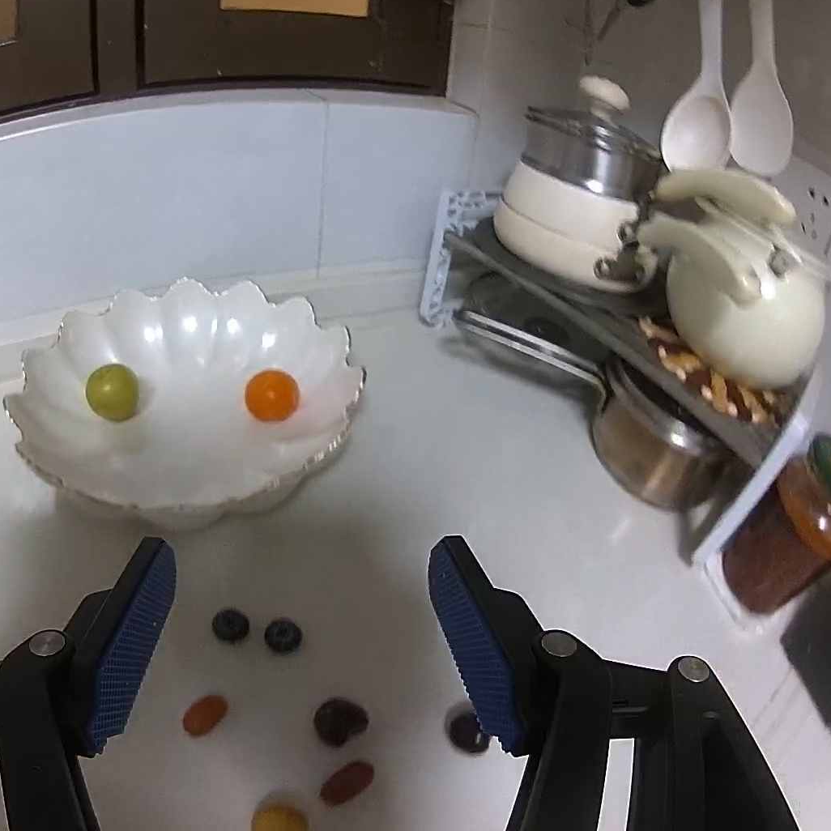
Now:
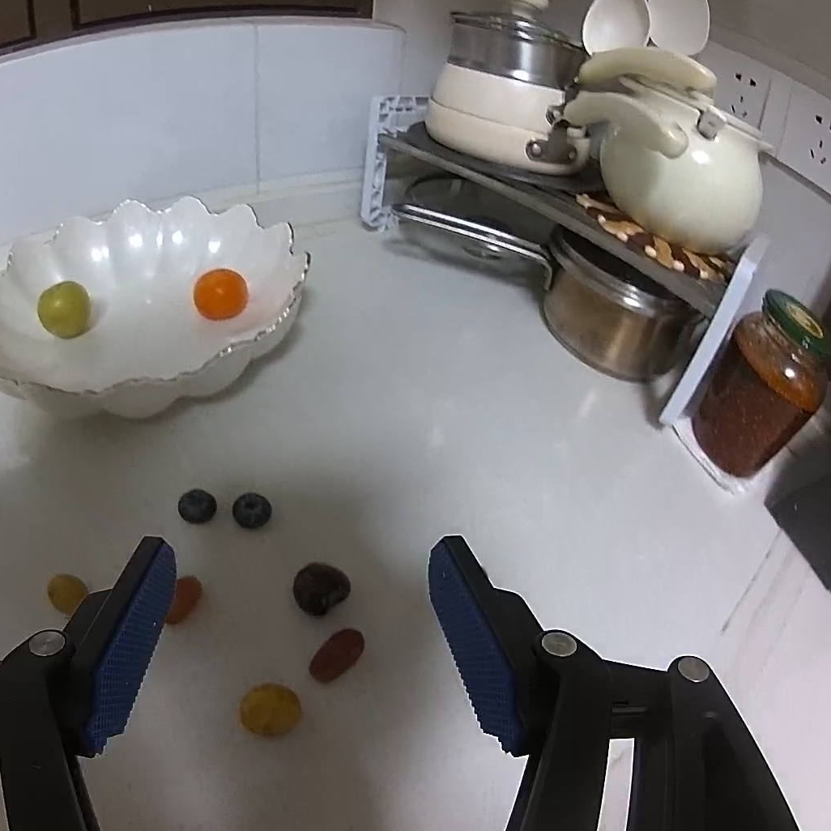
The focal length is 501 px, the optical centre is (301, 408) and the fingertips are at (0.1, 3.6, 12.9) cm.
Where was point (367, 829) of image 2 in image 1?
out of view
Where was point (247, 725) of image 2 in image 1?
out of view
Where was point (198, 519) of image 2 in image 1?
[229, 638]
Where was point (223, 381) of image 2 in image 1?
[269, 502]
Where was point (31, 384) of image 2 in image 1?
[75, 488]
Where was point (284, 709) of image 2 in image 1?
[292, 827]
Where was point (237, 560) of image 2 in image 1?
[264, 683]
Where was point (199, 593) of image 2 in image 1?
[225, 711]
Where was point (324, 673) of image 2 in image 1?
[333, 798]
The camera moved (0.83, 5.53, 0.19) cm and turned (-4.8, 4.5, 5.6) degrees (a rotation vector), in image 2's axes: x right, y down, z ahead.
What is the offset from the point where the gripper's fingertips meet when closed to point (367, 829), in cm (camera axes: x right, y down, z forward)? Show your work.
In image 1: out of view, so can't triangulate
Estimated depth ≈ 16.6 cm
Right of the camera ≈ 3.0 cm
Down from the camera ≈ 19.2 cm
From the fingertips = (right, down, depth) − fingertips = (3.0, 19.2, 16.6) − (0.1, 3.6, 12.9) = (2.9, 15.6, 3.7) cm
Between the fingers? no
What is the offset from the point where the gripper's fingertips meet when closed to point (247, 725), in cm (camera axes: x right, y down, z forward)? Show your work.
In image 1: out of view, so can't triangulate
Estimated depth ≈ 19.5 cm
Right of the camera ≈ -2.5 cm
Down from the camera ≈ 14.5 cm
From the fingertips = (right, down, depth) − fingertips = (-2.5, 14.5, 19.5) − (0.1, 3.6, 12.9) = (-2.6, 10.9, 6.6) cm
Between the fingers? no
